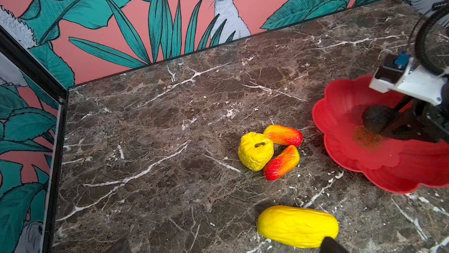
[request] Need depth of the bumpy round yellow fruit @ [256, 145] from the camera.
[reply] It's roughly 352 millimetres from the lens.
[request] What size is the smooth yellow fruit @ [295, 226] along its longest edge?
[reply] 124 millimetres.
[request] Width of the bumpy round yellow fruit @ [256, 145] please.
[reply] I'd estimate 62 millimetres.
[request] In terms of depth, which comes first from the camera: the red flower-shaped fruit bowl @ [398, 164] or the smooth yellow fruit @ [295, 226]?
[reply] Looks like the smooth yellow fruit.
